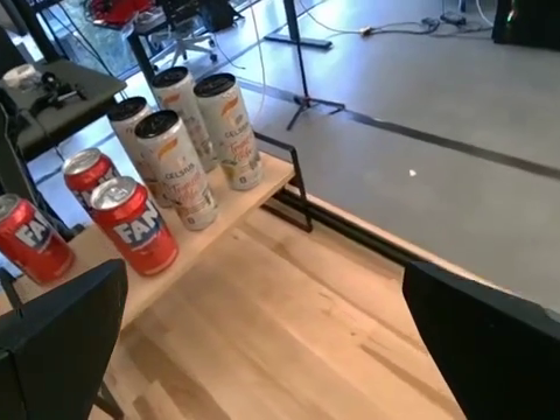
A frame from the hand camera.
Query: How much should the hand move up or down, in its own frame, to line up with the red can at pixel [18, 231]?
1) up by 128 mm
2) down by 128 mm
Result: 2)
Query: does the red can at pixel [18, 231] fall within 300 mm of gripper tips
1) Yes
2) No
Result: 2)
